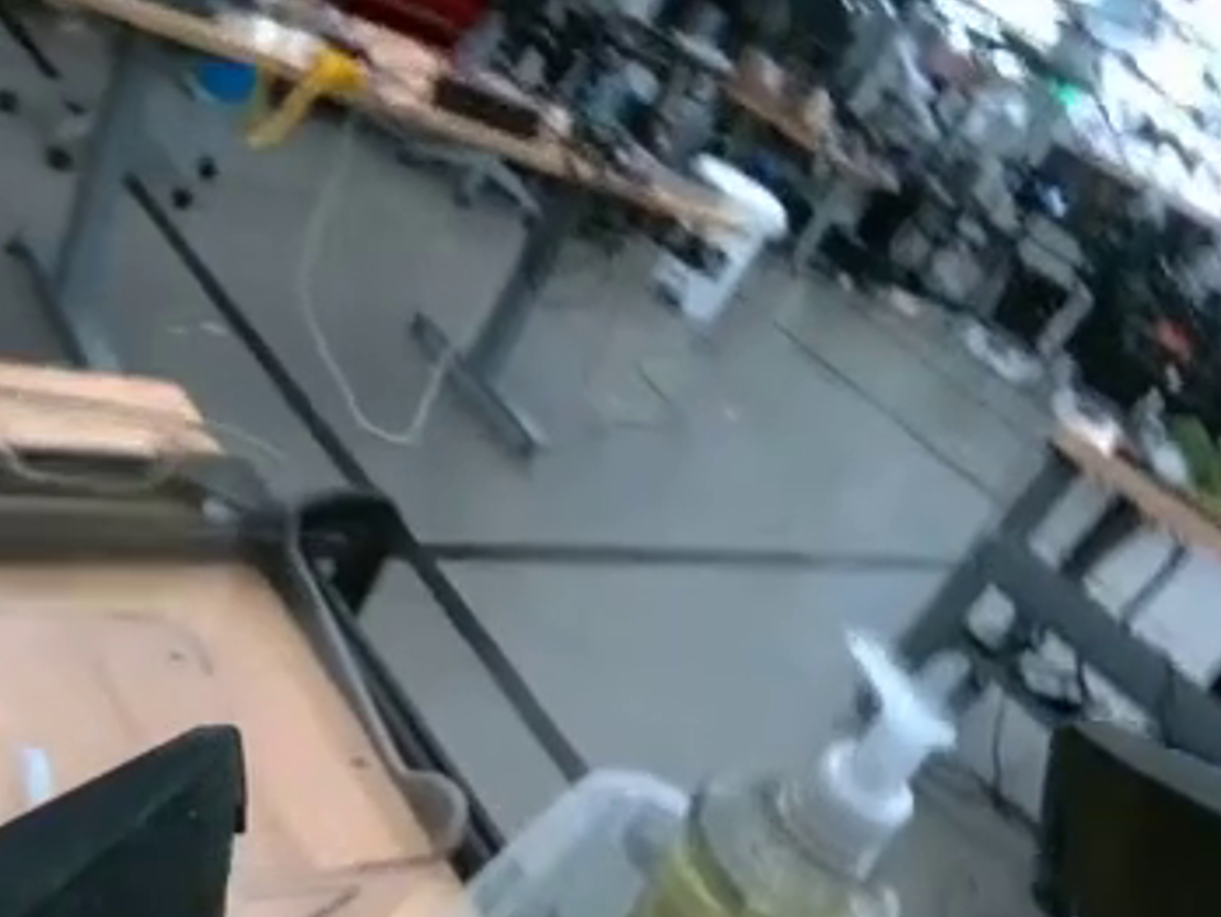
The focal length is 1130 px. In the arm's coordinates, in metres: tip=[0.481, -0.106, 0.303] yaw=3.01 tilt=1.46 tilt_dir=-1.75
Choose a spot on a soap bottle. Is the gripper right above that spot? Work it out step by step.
Soap bottle: at (767, 901)
Spot straight below the gripper: below the image
Error right in the image ≈ 0.097 m
Error up in the image ≈ 0.119 m
Image right, in the arm's axes = (cos(yaw), sin(yaw)) = (cos(3.01), sin(3.01)) = (-0.991, 0.131)
Image up, in the arm's axes = (-sin(yaw), cos(yaw)) = (-0.131, -0.991)
Move = error right * image right + error up * image up = 0.097 * (-0.991, 0.131) + 0.119 * (-0.131, -0.991) = (-0.112, -0.105) m
Goal = tip + move = (0.481, -0.106) + (-0.112, -0.105) = (0.369, -0.211) m
Distance to move = sqrt((-0.112)^2 + (-0.105)^2) = 0.154 m
Lined up (within 0.02 m)? 0.154 >= 0.02, so no
